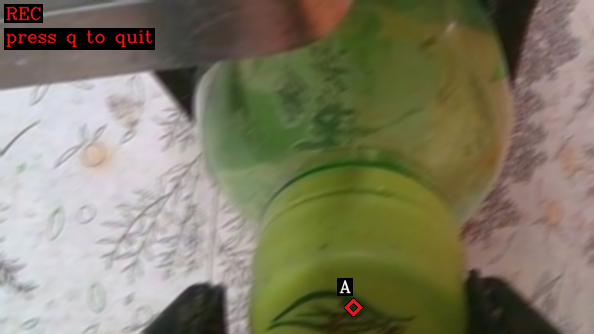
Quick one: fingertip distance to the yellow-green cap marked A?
approximately 1.3 cm

